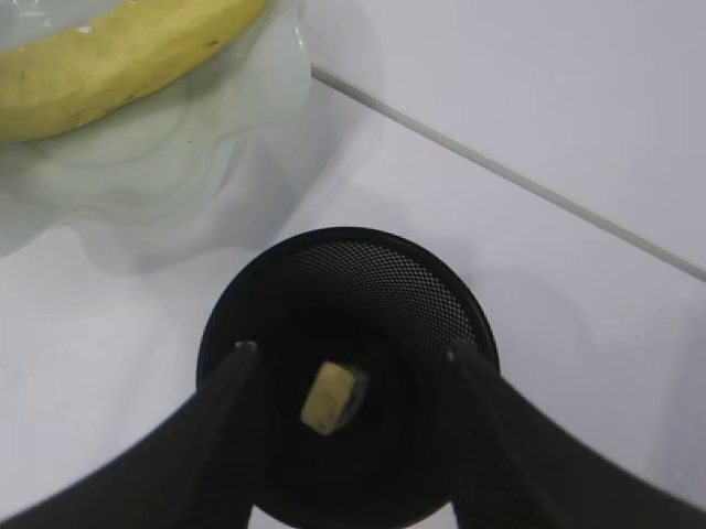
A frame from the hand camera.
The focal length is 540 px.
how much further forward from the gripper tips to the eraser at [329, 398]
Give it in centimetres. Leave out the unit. 7.1
